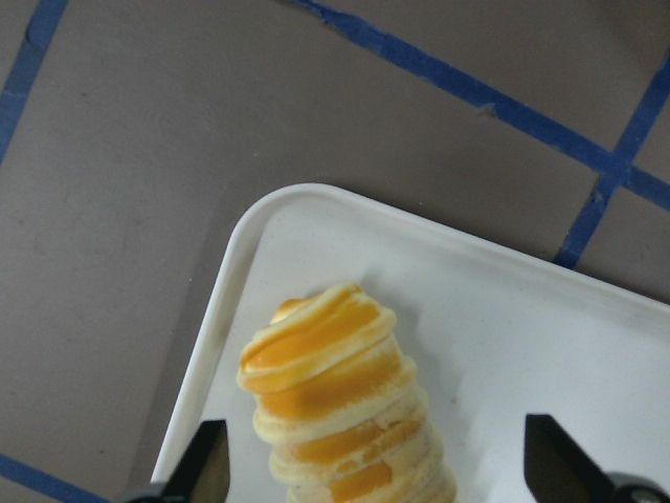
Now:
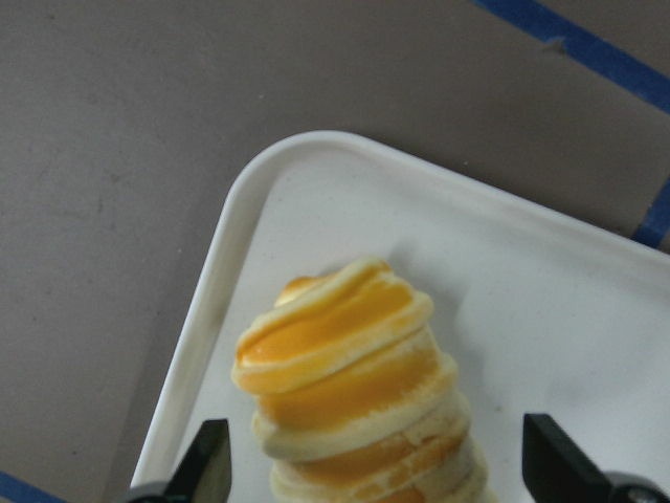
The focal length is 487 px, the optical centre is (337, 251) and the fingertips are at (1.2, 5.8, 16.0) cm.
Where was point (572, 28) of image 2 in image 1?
[500, 97]
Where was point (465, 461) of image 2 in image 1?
[424, 441]
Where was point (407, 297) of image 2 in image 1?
[375, 312]
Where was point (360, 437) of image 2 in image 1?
[339, 424]
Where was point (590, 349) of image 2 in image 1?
[525, 349]
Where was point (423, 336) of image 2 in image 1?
[388, 343]
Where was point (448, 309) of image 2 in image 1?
[410, 320]
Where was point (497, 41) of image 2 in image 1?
[442, 108]
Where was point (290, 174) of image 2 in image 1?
[280, 216]
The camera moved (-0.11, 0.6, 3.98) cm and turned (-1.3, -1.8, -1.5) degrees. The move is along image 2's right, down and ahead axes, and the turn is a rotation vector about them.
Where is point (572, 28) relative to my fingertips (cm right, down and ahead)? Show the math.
Same point in image 1: (500, 97)
Lens distortion: small
Without the rotation = (500, 97) rotated by (1.3, 1.8, 1.5) degrees = (523, 88)
Disparity in y = 88 − 28 = 60 px
Pixels from centre = 88 − 251 = -163 px
Depth = (focal length × move down − pixels from centre × move ahead) / disparity = (487 × 0.6 − (-163) × 3.98) / 60 = (292.2 − (-648.74)) / 60 = 940.94 / 60 = 15.7 cm
Right of the camera = (x − centre x) × depth / focal length = (572 − 337) × 15.7 / 487 = 7.6 cm
Down from the camera = (y − centre y) × depth / focal length = (28 − 251) × 15.7 / 487 = -7.2 cm
Offset = (right, down, depth) − fingertips = (7.6, -7.2, 15.7) − (1.2, 5.8, 16.0) = (6.4, -13.0, -0.3) cm
Between the fingers? no
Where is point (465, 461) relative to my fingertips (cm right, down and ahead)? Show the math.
Same point in image 1: (424, 441)
Lens distortion: small
Without the rotation = (424, 441) rotated by (1.3, 1.8, 1.5) degrees = (434, 432)
Disparity in x = 434 − 465 = -31 px
Pixels from centre = 434 − 337 = 97 px
Depth = (focal length × move right − pixels from centre × move ahead) / disparity = (487 × (-0.11) − 97 × 3.98) / (-31) = (-53.57 − 386.06) / (-31) = -439.63 / (-31) = 14.2 cm
Right of the camera = (x − centre x) × depth / focal length = (465 − 337) × 14.2 / 487 = 3.7 cm
Down from the camera = (y − centre y) × depth / focal length = (461 − 251) × 14.2 / 487 = 6.1 cm
Offset = (right, down, depth) − fingertips = (3.7, 6.1, 14.2) − (1.2, 5.8, 16.0) = (2.5, 0.3, -1.8) cm
Between the fingers? maybe
